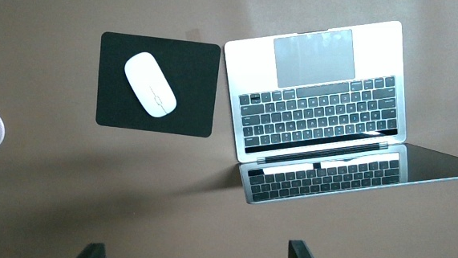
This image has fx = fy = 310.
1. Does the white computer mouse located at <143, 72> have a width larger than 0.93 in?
Yep.
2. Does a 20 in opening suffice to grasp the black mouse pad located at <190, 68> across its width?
Yep.
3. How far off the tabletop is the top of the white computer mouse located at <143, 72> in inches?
Its top is 1.1 in up.
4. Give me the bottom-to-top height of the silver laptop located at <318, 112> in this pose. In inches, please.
It's 7.2 in tall.
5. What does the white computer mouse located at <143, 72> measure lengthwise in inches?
About 4.3 in.
